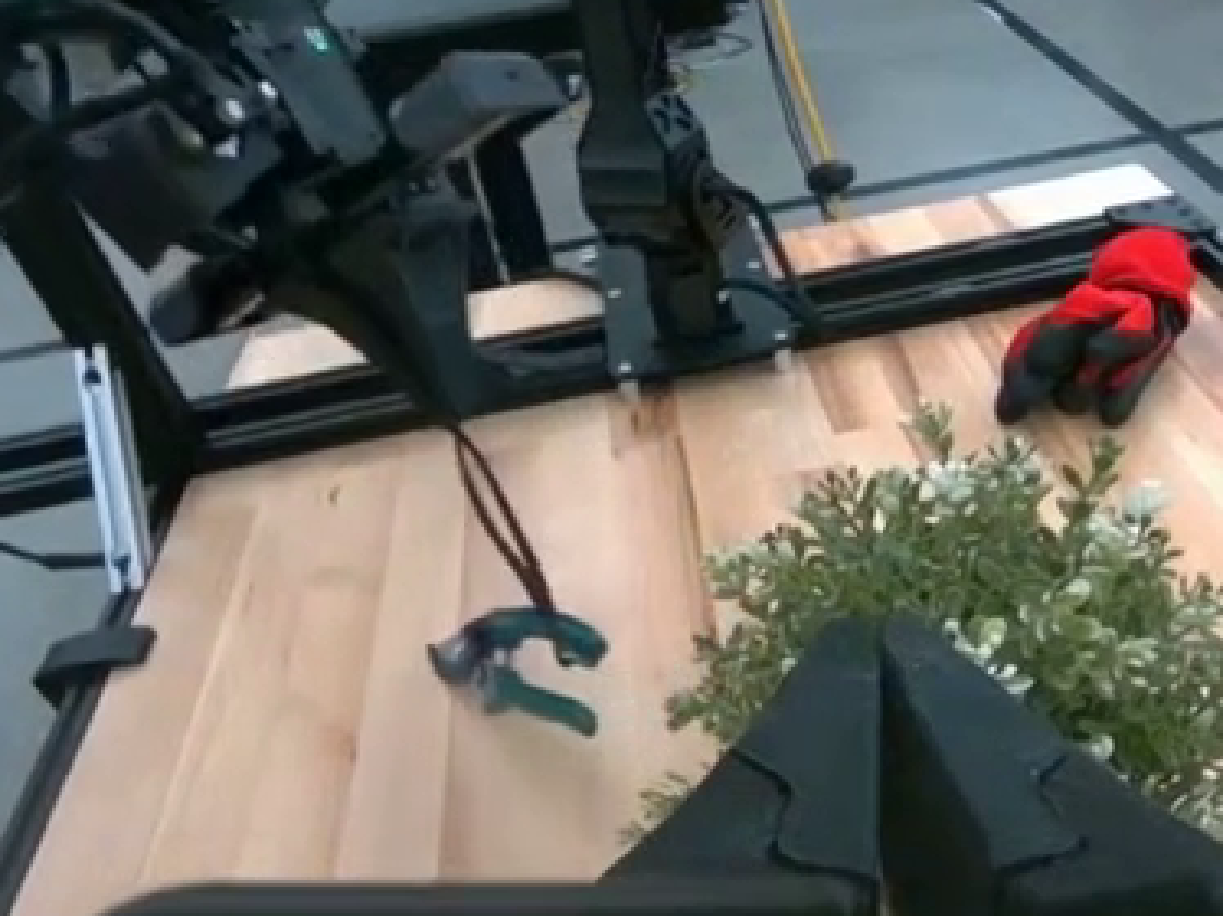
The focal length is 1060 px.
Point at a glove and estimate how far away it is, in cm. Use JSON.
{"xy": [1087, 354], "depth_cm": 62.1}
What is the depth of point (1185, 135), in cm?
296.1
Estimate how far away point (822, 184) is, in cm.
133.5
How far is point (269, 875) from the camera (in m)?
0.47
